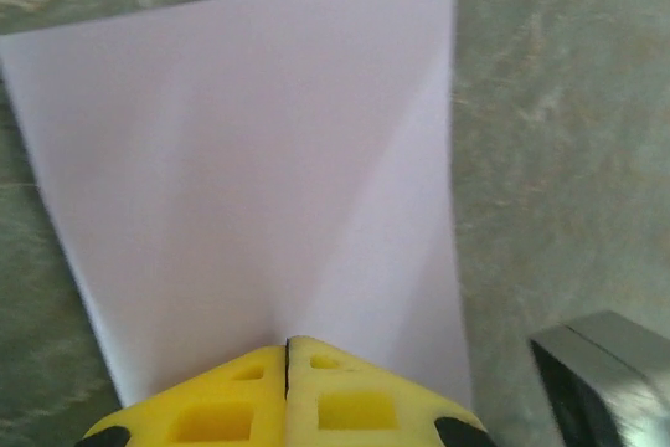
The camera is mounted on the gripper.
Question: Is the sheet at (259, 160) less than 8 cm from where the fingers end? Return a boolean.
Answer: true

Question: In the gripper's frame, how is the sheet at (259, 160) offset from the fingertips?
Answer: left by 0.7 cm, up by 3.7 cm and forward by 1.3 cm

